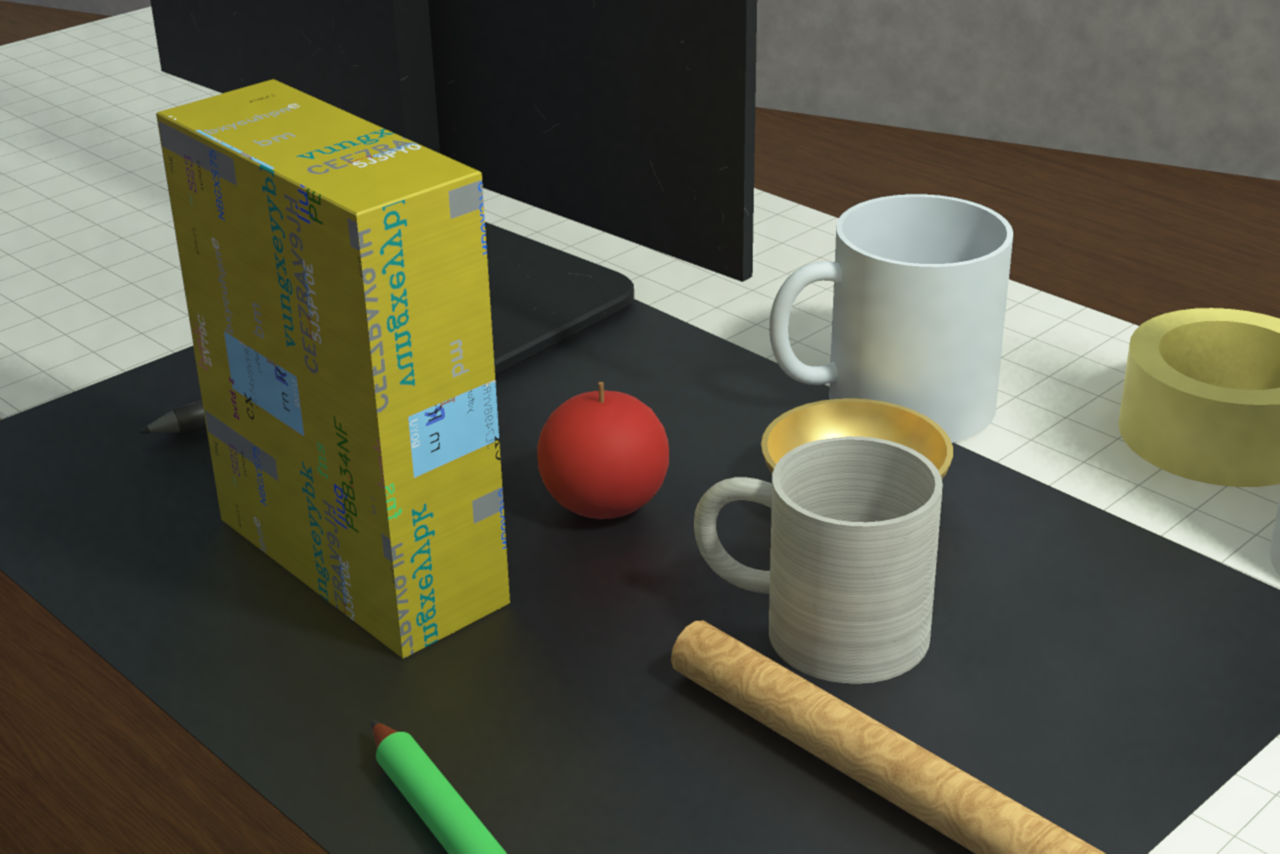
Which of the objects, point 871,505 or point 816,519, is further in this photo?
point 871,505

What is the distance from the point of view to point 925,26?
10.478 ft

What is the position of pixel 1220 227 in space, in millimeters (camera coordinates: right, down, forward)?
(936, -322, 2901)

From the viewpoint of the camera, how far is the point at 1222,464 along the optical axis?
907 millimetres

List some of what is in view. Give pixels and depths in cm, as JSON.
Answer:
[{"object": "monitor", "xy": [529, 119], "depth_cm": 98.4}]

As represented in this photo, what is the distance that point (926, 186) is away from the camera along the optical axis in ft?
10.057

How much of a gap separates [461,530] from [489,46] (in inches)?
12.44

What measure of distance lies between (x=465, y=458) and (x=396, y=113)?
0.312 m

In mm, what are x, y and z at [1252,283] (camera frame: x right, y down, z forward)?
(927, -217, 2725)

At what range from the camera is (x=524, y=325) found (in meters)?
1.055

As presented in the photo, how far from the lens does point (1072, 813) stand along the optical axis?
708 millimetres

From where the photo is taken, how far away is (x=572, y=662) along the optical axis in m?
0.796

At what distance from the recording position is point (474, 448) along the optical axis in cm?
78.0

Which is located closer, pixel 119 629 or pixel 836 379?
pixel 119 629

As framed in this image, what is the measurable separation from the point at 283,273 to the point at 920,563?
294mm

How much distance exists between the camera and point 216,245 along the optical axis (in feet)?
2.597

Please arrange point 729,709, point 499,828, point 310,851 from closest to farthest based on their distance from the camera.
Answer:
point 499,828
point 729,709
point 310,851

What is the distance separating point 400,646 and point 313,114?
0.236 metres
